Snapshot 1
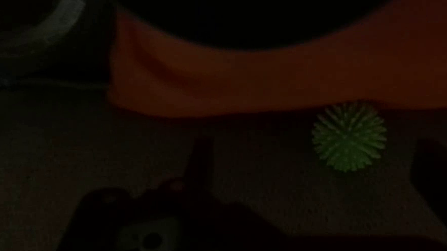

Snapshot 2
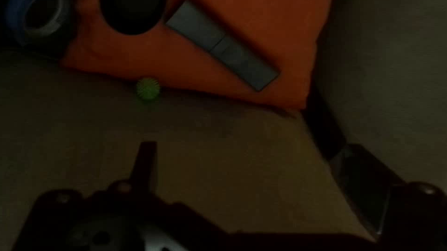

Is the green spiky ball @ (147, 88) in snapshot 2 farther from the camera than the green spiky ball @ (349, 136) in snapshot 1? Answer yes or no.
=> Yes
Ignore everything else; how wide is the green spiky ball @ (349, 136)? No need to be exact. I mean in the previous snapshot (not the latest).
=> Approximately 38mm
